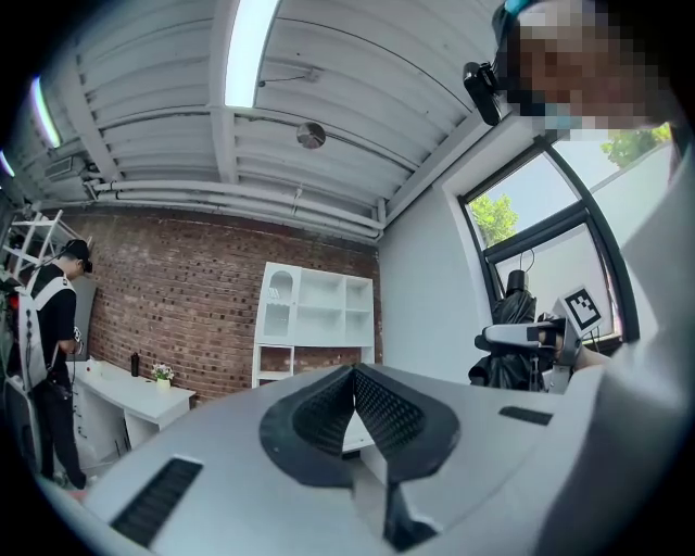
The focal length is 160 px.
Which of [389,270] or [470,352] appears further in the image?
[389,270]

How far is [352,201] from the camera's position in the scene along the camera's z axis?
196.6cm

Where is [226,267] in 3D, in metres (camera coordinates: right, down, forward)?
(-1.219, -0.104, 1.400)

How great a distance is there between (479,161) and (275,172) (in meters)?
1.99

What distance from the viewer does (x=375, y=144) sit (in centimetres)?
125.7

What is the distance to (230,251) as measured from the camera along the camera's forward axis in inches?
57.65

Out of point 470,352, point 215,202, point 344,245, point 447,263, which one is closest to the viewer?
point 470,352

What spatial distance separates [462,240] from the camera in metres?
1.08

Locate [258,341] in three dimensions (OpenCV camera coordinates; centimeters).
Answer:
(-65.9, 46.4, 106.4)

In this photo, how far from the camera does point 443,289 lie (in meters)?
1.18

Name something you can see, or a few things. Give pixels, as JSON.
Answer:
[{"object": "umbrella", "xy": [508, 365]}]

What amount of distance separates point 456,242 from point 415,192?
0.74 metres

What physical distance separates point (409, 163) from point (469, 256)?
110.7 cm

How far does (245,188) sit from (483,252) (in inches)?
84.79

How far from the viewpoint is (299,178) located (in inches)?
63.98

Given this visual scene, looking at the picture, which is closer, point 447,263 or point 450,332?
point 450,332

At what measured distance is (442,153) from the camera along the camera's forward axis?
113.8 cm

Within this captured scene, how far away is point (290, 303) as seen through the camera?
1245mm
